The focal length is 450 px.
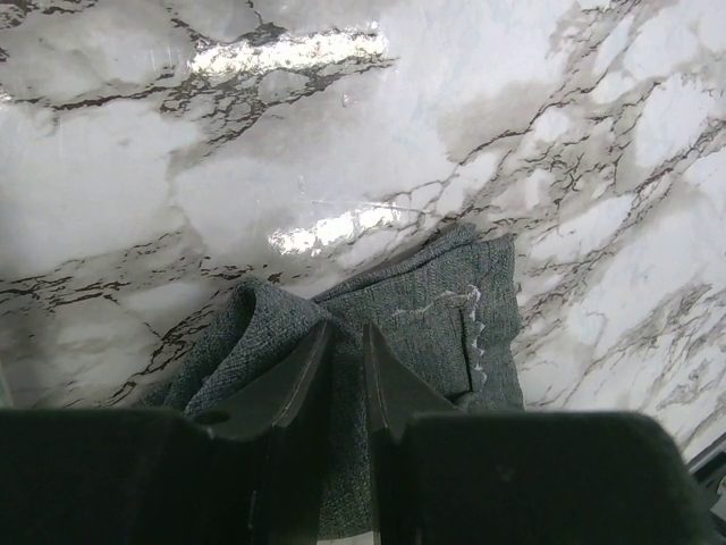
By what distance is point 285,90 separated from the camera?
127 millimetres

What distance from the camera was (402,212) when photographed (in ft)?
0.528

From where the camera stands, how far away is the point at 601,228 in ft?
0.739

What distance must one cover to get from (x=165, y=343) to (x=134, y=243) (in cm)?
3.2

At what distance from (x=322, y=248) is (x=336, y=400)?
0.051 metres

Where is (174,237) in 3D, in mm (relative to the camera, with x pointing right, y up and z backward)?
(-54, 11, -125)

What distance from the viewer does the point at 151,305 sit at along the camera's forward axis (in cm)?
12.8

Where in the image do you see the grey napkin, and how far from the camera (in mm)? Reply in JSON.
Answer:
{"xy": [442, 308], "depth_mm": 180}

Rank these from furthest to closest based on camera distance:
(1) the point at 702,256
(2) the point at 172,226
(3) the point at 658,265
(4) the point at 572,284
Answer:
(1) the point at 702,256, (3) the point at 658,265, (4) the point at 572,284, (2) the point at 172,226

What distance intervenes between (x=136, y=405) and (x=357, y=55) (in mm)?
126

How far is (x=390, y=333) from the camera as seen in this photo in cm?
17.2

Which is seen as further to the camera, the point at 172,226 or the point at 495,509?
the point at 172,226

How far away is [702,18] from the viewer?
0.687ft

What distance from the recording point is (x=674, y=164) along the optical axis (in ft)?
0.785

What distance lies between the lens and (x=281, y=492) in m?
0.064

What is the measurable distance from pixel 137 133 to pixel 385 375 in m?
0.086

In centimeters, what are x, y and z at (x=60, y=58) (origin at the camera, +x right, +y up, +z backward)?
(-6.9, 5.0, -10.0)

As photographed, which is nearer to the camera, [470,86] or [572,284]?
[470,86]
